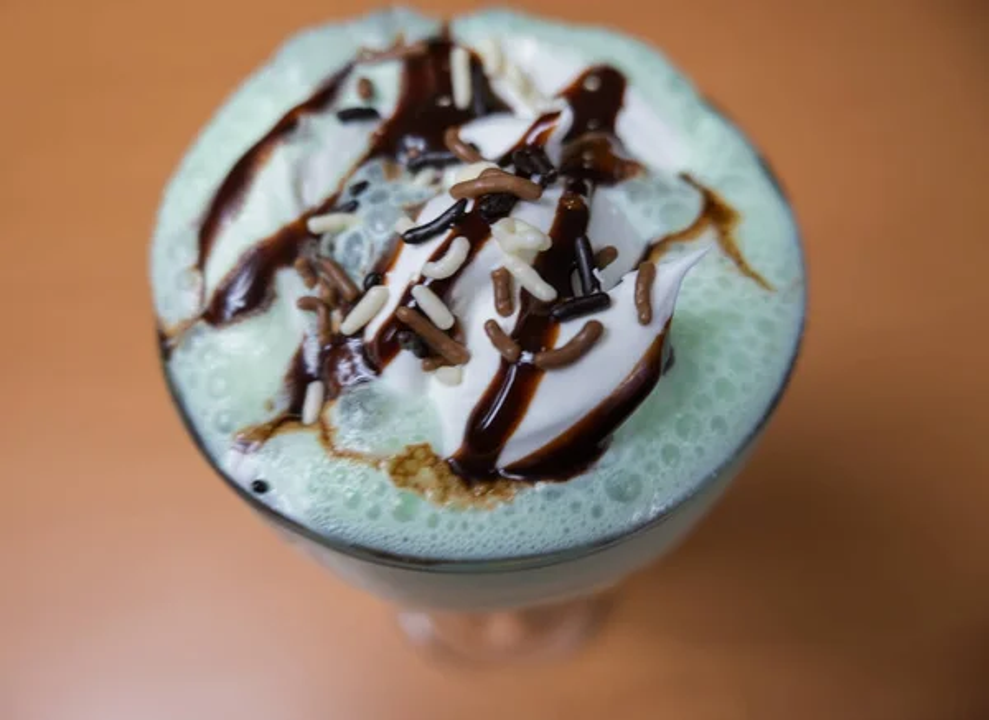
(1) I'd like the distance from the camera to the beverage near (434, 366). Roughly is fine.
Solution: 18 centimeters
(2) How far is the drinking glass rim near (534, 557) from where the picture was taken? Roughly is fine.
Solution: 17 centimeters
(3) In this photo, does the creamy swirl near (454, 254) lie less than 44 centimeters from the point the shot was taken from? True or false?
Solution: true
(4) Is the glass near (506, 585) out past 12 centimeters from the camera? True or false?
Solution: true
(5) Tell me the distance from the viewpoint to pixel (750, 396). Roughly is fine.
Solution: 18 centimeters
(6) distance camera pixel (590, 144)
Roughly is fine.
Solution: 20 centimeters
